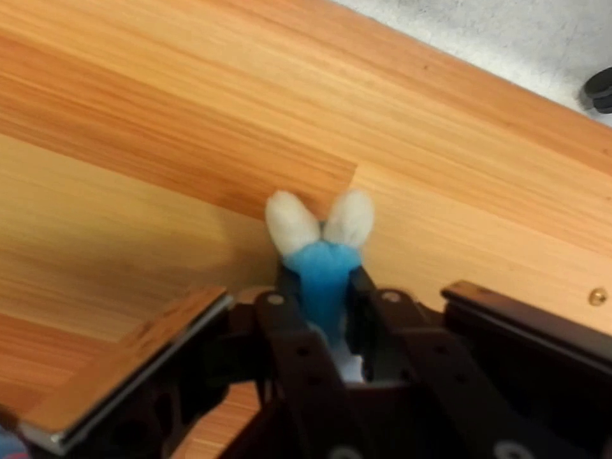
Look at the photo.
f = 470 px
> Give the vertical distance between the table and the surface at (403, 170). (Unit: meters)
0.000 m
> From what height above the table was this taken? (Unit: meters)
0.178 m
